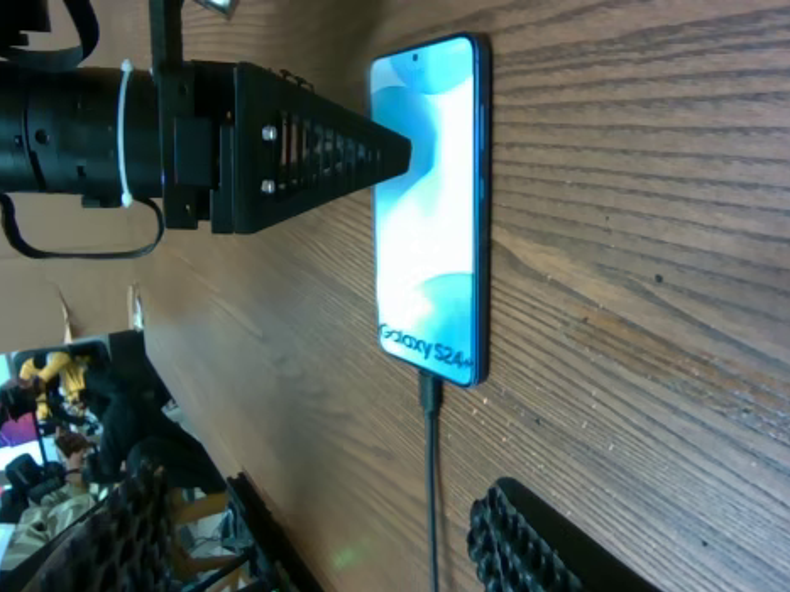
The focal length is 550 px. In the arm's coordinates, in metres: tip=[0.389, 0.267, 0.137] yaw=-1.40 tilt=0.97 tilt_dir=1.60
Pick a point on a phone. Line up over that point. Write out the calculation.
Phone: pixel (428, 78)
Where the gripper would land: (719, 332)
Gap right in the picture: about -0.131 m
Gap up in the picture: about 0.083 m
Picture right, in the arm's axes = (cos(yaw), sin(yaw)) = (cos(-1.40), sin(-1.40)) = (0.170, -0.985)
Picture up, in the arm's axes = (-sin(yaw), cos(yaw)) = (0.985, 0.170)
Move = gap right * picture right + gap up * picture up = -0.131 * (0.170, -0.985) + 0.083 * (0.985, 0.170) = (0.059, 0.143) m
Goal = tip + move = (0.389, 0.267) + (0.059, 0.143) = (0.448, 0.410) m
Length of the move = sqrt(0.059^2 + 0.143^2) = 0.155 m
Lined up before moving (within 0.02 m)? 0.155 >= 0.02, so no
